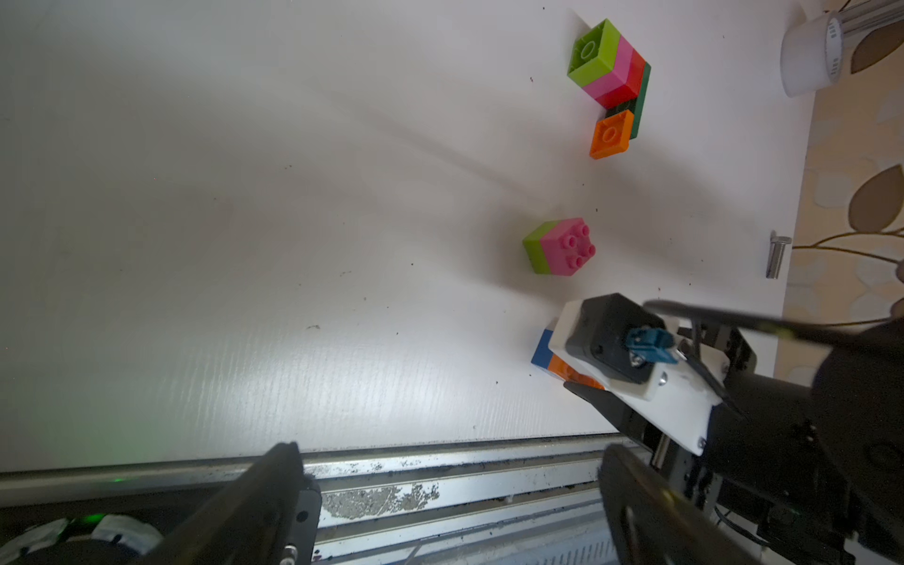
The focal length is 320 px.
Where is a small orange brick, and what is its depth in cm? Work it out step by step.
Location: (613, 128)
Edges: (594, 130), (629, 138)
Apparent size = √((629 - 594)² + (138 - 130)²) = 36 px
Actual size ≈ 3.3 cm
Distance = focal length · actual size / apparent size = 320 · 3.3 / 36 = 29.3 cm
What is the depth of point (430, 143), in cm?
21.7
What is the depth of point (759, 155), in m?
0.469
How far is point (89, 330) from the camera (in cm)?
14.3
